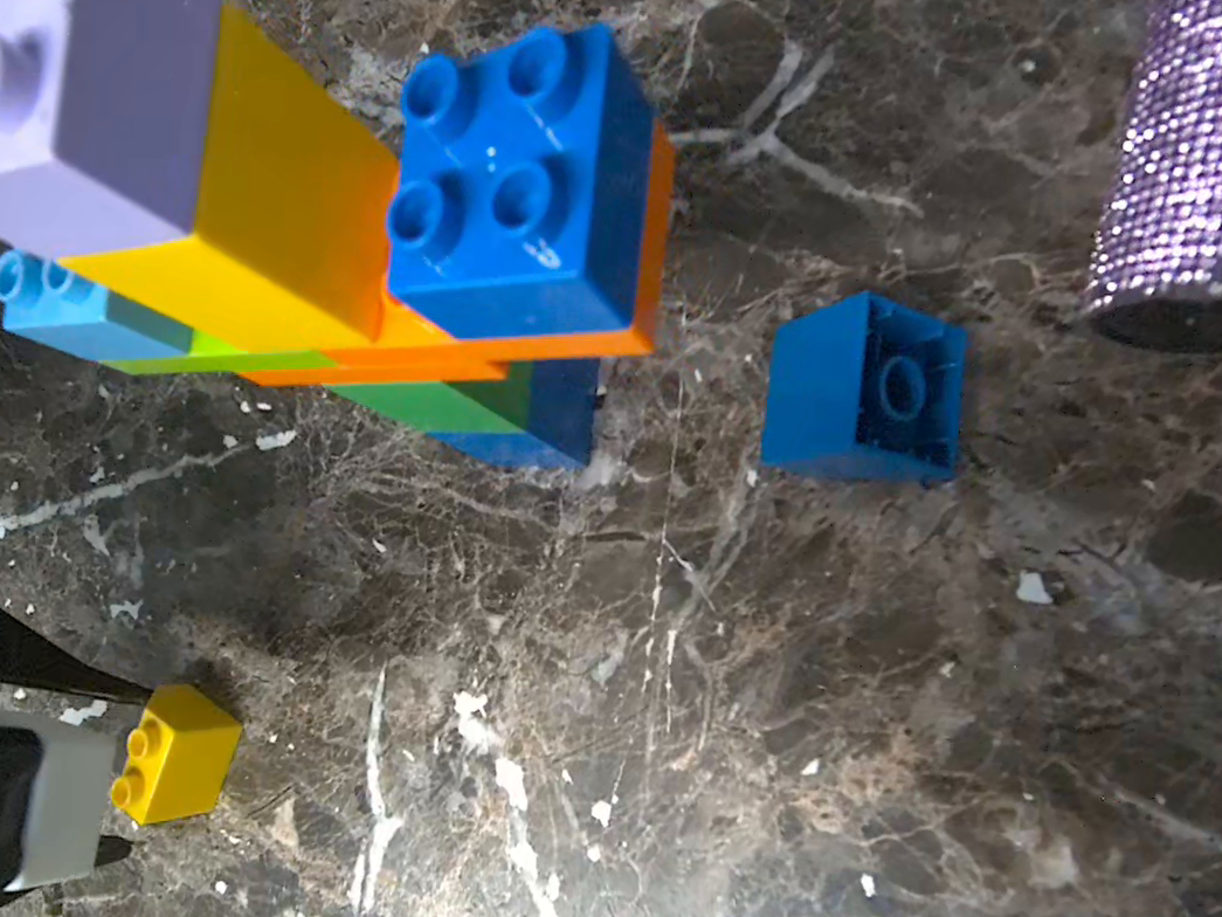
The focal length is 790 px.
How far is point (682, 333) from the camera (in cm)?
21.6
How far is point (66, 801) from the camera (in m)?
0.17
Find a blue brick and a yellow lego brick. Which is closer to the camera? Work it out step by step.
Blue brick: pixel (863, 393), depth ≈ 17.5 cm
Yellow lego brick: pixel (185, 739), depth ≈ 26.0 cm
Comparison: 17.5 < 26.0
Closer: blue brick
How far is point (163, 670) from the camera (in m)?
0.30
